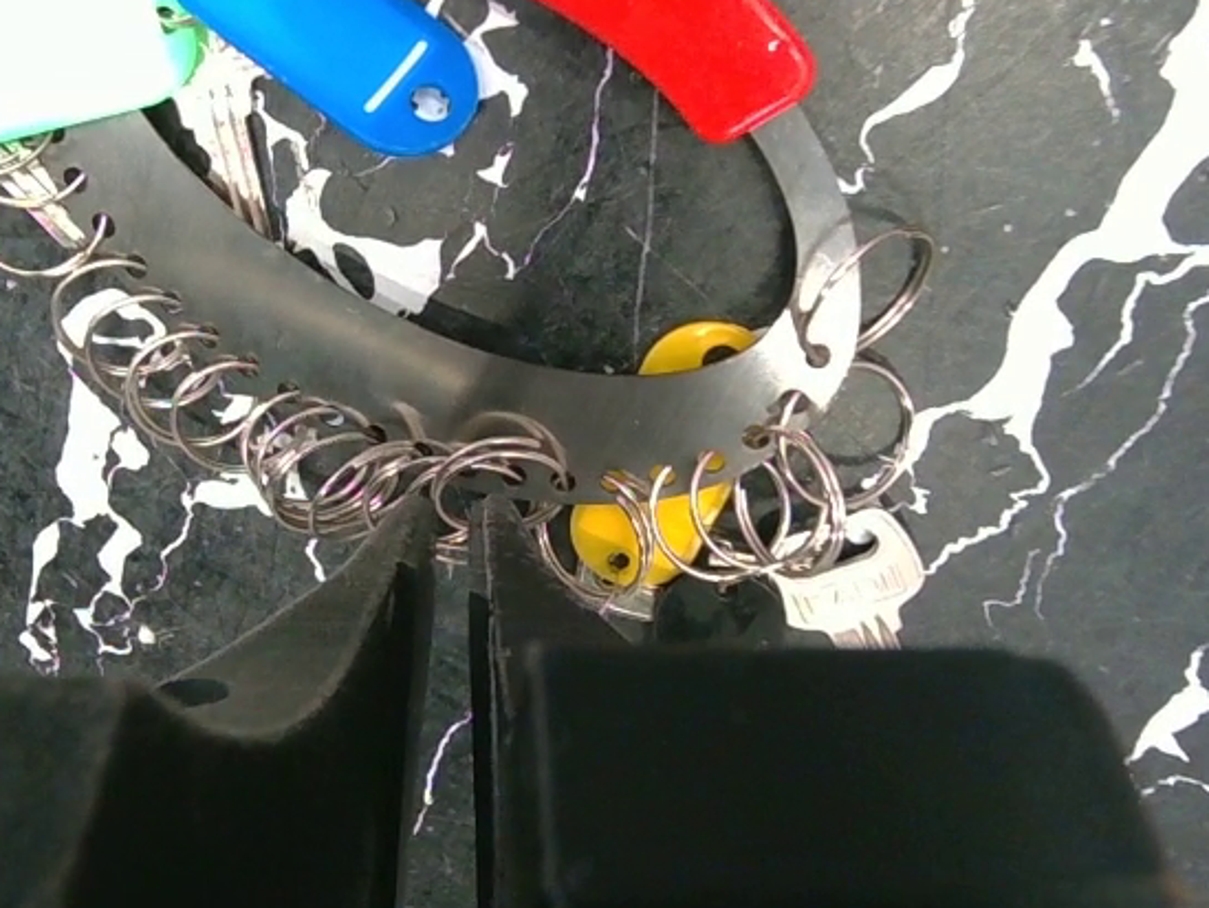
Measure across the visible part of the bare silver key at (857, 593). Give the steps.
Real size ≈ 2.2 cm
Opposite edges: (812, 630), (915, 547)
Size in the image = sqrt((915 - 812)^2 + (630 - 547)^2) = 132 px
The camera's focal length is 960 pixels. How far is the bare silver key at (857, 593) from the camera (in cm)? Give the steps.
Distance = focal length * real size / size in the image = 960 * 2.2 / 132 = 16.0 cm
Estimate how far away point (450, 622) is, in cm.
18.2
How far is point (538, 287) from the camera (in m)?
0.151
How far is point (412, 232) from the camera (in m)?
0.152
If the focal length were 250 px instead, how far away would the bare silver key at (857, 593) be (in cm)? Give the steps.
Distance = focal length * real size / size in the image = 250 * 2.2 / 132 = 4.2 cm
